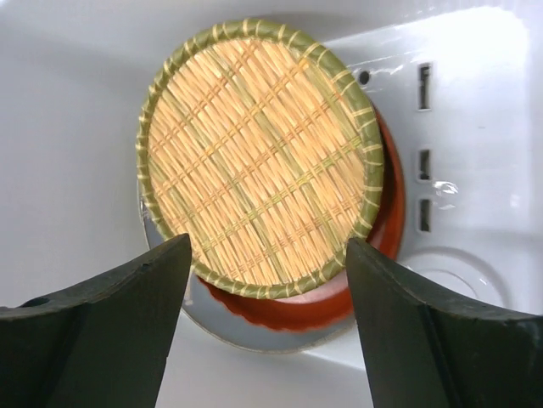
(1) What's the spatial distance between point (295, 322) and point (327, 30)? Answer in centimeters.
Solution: 20.1 cm
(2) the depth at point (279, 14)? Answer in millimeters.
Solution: 213 mm
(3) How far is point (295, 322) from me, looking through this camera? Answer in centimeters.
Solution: 22.7 cm
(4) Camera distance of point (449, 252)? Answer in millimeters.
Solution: 202 mm
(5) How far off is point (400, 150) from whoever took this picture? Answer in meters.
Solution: 0.216 m
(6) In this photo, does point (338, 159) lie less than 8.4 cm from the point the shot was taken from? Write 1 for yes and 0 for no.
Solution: 0
